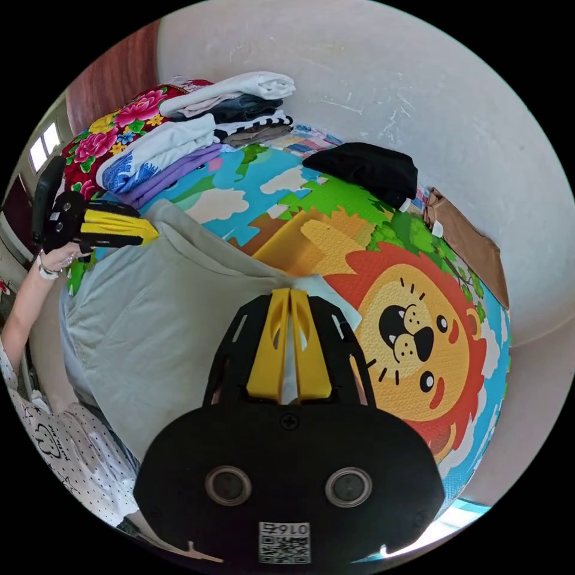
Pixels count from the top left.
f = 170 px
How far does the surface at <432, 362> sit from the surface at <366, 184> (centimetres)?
46.6 cm

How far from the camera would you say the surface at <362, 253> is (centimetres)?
31.9 cm

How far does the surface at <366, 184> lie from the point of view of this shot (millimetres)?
390 mm

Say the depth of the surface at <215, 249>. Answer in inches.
11.1 in

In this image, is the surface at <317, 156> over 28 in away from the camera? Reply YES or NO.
NO

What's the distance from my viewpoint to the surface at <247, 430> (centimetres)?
4.2 cm

